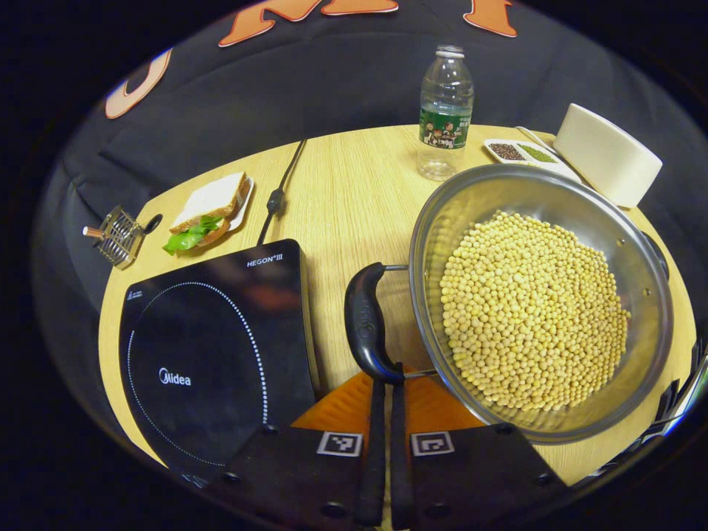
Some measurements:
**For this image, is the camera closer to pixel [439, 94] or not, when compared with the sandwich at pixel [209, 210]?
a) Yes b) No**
a) Yes

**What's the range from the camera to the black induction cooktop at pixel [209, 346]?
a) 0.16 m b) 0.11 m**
a) 0.16 m

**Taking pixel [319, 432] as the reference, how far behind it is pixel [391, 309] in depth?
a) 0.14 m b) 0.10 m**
a) 0.14 m

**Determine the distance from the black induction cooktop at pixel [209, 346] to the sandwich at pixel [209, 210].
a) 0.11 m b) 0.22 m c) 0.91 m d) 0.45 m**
b) 0.22 m

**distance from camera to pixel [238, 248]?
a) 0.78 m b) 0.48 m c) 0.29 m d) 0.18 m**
c) 0.29 m

